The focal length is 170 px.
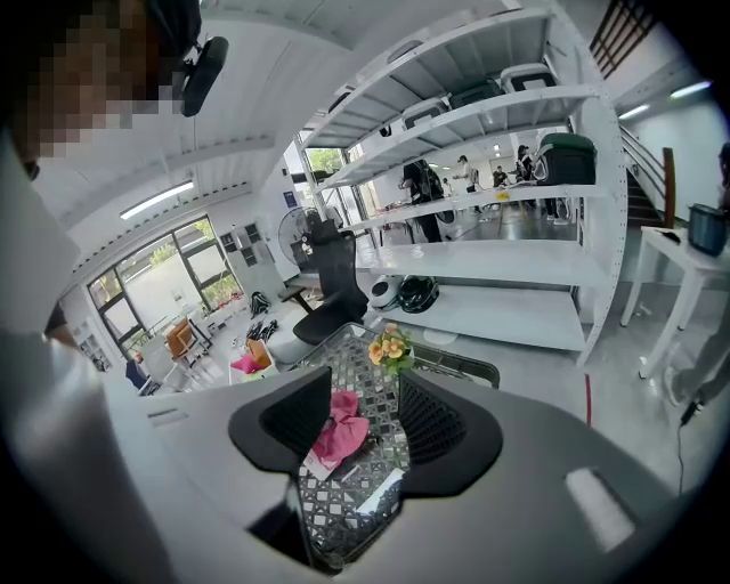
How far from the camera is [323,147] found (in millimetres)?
1385

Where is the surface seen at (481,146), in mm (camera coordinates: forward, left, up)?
(4109, -3864, 4601)

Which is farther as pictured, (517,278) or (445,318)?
(445,318)

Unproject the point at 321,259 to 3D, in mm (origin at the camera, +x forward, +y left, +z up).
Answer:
(1481, 388, 229)

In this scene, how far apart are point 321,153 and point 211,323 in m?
6.081

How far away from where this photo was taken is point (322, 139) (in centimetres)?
121.8

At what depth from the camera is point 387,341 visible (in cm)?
41.4

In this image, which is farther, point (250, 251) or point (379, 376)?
point (250, 251)

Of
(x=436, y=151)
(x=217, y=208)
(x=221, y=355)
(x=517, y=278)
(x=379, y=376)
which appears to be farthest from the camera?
(x=217, y=208)

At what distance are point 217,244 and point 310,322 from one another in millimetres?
4023

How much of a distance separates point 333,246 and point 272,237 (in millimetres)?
3413

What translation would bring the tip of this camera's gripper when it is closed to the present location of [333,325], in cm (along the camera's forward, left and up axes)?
(110.3, 22.0, -23.7)

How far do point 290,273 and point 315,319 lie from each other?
3326 millimetres

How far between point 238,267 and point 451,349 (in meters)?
4.150

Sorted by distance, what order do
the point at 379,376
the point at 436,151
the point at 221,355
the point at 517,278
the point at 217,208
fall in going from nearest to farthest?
the point at 379,376 < the point at 517,278 < the point at 436,151 < the point at 221,355 < the point at 217,208

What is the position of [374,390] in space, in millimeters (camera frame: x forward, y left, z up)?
(448, -27, -302)

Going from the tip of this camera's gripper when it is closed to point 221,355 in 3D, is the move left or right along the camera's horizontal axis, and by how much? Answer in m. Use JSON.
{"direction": "left", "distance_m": 2.316}

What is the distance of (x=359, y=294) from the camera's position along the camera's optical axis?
1299 millimetres

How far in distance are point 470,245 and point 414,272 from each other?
0.550 m

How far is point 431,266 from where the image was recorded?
44.65 inches

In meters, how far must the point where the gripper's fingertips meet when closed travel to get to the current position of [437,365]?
0.444

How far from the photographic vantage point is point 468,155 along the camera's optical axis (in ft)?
14.724

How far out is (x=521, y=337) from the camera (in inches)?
33.21

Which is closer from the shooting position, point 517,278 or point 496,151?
point 517,278

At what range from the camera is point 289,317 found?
2.201 meters

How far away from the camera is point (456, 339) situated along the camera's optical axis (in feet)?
4.010

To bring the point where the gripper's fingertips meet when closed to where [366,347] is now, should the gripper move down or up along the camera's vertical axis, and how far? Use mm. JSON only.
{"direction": "down", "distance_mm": 181}
